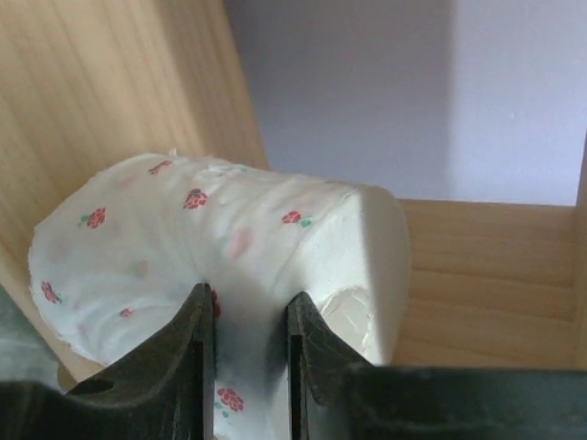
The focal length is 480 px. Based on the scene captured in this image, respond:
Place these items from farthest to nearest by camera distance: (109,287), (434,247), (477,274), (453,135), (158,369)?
(453,135) > (434,247) > (477,274) > (109,287) > (158,369)

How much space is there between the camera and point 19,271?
18.9 centimetres

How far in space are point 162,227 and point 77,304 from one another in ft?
0.155

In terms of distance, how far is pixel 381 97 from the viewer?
37.0cm

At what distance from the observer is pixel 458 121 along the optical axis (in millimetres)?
357

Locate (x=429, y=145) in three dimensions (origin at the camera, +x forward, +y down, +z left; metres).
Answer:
(0.378, -0.058, -0.106)

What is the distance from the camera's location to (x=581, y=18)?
0.286m

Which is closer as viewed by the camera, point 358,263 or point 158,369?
point 158,369

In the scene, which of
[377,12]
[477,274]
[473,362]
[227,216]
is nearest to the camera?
[227,216]

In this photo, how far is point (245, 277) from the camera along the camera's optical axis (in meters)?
0.132

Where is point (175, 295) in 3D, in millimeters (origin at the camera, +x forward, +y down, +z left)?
(143, 23, 36)

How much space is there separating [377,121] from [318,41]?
0.076 meters

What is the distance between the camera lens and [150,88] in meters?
0.244

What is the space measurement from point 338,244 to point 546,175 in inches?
10.45

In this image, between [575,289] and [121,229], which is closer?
[121,229]

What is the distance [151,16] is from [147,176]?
106mm

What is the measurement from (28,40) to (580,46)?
0.299 metres

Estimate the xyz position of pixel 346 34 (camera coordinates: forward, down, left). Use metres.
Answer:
(0.351, -0.134, -0.038)

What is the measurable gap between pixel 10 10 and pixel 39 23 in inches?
0.47

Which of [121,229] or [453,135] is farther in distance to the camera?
[453,135]

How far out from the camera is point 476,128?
355 millimetres

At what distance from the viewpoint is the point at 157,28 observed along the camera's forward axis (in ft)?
0.808

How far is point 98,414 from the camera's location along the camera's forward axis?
4.3 centimetres
